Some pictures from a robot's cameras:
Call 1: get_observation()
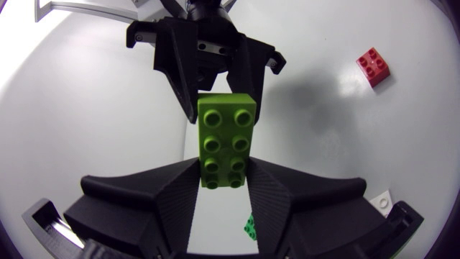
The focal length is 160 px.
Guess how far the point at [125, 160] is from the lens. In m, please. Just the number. 0.566
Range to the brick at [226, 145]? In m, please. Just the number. 0.097
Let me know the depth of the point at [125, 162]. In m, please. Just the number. 0.560
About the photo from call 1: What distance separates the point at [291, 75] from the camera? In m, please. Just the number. 0.251
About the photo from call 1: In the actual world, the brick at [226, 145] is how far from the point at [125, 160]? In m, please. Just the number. 0.632
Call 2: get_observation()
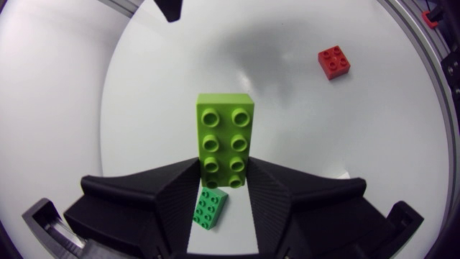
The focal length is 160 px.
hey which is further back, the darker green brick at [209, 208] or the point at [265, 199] darker green brick at [209, 208]
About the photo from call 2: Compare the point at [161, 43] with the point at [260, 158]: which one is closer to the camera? point at [260, 158]
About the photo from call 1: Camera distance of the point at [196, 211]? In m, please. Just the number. 0.433
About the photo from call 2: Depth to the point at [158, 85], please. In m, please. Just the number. 0.331
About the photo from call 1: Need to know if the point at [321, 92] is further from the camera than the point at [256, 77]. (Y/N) Y.
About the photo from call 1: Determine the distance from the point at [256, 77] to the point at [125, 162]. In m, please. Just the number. 0.640
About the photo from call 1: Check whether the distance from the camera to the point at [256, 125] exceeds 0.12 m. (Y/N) Y.
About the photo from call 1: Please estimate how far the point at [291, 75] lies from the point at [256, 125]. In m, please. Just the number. 0.113
